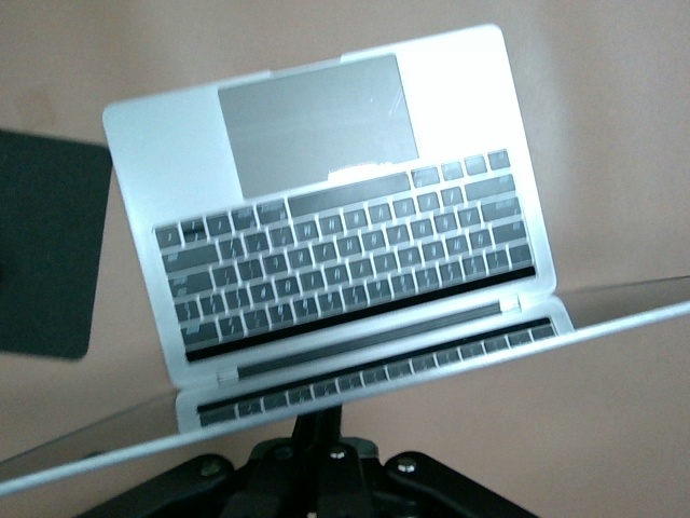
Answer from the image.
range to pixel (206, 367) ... 12.2 inches
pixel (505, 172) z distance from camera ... 12.5 inches
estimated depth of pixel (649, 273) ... 13.2 inches
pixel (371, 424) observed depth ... 12.8 inches
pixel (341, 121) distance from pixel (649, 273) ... 10.8 inches
